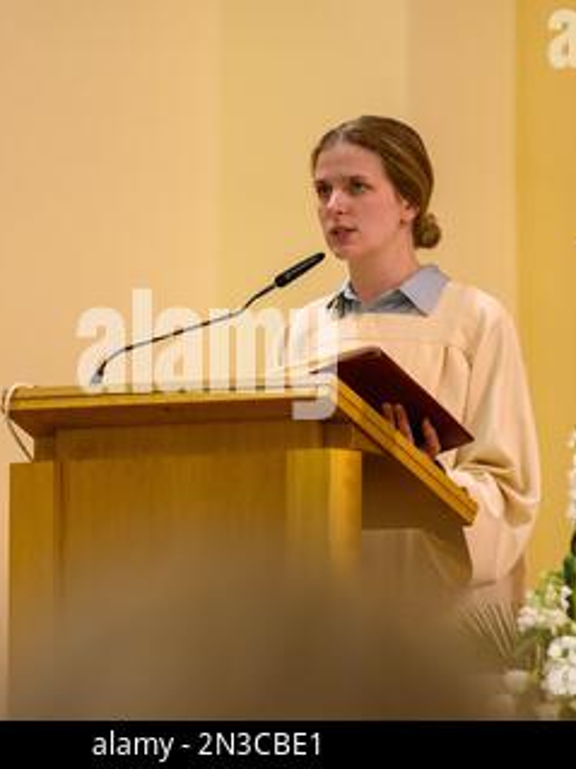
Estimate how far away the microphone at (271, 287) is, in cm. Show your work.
Edges: (90, 376), (323, 260)
Actual span across the view ~ 42.2 cm
Apparent span = sqrt((323 - 90)**2 + (376 - 260)**2) = 260 px
Focal length ~ 4350 px
Depth = focal length * actual span / apparent span = 4350 * 42.2 / 260 = 706.0 cm
